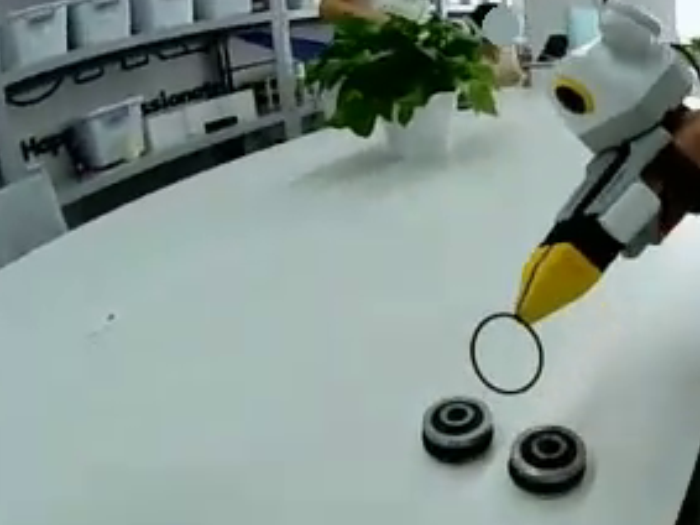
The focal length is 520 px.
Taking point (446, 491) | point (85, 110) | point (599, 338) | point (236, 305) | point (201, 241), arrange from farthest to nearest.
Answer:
1. point (85, 110)
2. point (201, 241)
3. point (236, 305)
4. point (599, 338)
5. point (446, 491)

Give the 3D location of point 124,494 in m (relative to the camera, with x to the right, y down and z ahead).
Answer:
(-0.170, 0.151, 0.323)

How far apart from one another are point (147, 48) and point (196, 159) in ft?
2.219

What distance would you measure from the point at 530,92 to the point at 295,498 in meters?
1.732

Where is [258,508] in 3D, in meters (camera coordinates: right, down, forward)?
(-0.063, 0.142, 0.289)

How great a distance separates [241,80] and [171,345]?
8.873 feet

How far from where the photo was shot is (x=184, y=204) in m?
1.043

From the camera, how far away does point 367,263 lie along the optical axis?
579 millimetres

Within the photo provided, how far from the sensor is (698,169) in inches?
10.19

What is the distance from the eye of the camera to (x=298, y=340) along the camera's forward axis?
1.500 ft

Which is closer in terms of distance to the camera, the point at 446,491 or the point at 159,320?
the point at 446,491

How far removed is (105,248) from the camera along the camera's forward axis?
88.2cm

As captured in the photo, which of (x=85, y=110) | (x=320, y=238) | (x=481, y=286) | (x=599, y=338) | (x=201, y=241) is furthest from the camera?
(x=85, y=110)

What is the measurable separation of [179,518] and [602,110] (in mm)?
355

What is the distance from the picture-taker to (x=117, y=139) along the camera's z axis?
2.247m

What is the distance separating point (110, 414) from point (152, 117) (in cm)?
231.1

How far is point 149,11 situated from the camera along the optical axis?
6.683 ft

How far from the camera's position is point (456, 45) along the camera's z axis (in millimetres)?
896

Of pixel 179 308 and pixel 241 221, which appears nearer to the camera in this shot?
pixel 179 308

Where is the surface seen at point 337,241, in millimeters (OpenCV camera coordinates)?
(-16, -26, 661)

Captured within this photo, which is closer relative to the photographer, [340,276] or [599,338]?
[599,338]

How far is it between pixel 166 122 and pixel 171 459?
95.50 inches

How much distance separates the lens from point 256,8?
261.0cm
